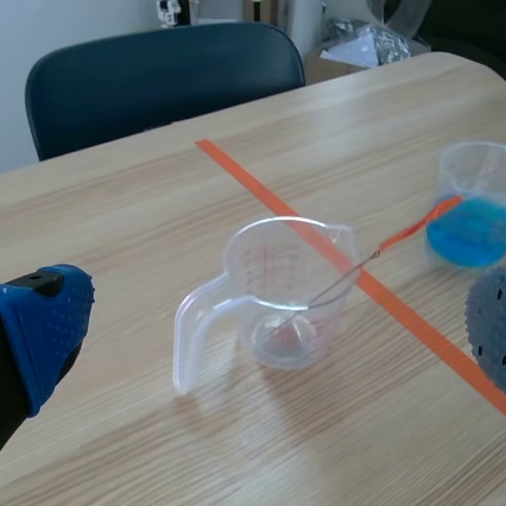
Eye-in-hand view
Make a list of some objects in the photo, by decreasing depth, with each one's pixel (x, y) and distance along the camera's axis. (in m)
- cardboard box: [317, 69]; 2.301 m
- dark blue chair: [80, 96]; 0.664 m
- clear plastic measuring cup: [270, 279]; 0.379 m

